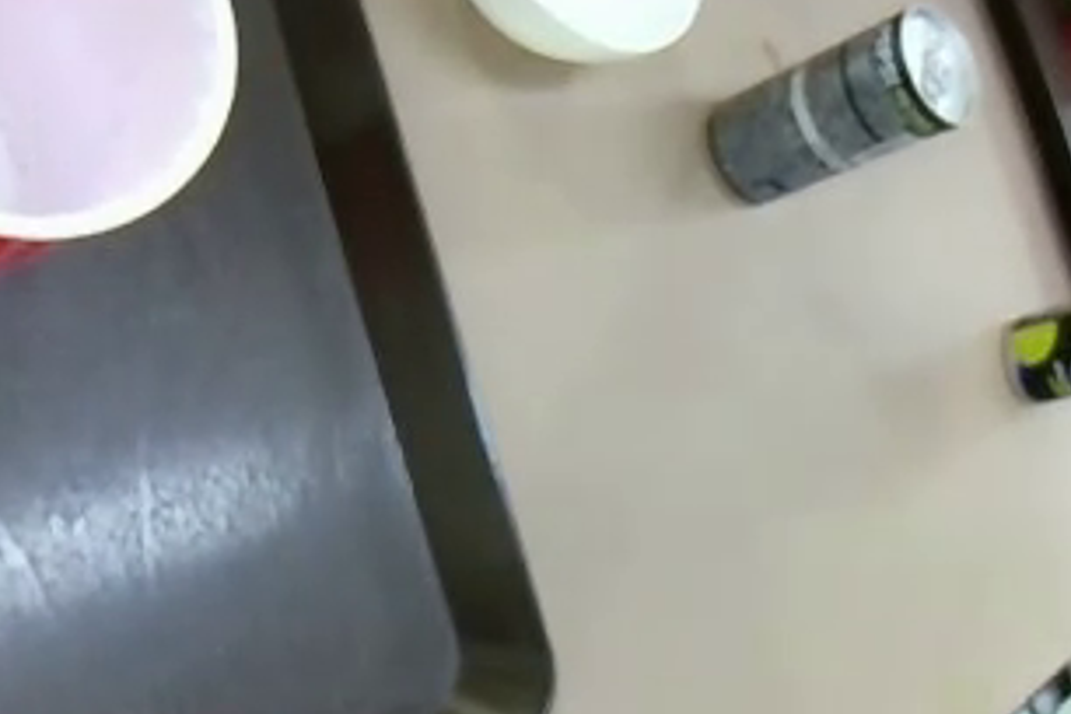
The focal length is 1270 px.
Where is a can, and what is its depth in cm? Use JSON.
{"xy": [894, 85], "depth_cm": 49.2}
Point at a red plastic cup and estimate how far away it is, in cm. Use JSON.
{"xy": [15, 22], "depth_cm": 31.0}
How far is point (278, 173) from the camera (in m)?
0.437
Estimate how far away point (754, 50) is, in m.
0.607
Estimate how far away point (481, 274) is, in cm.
47.7
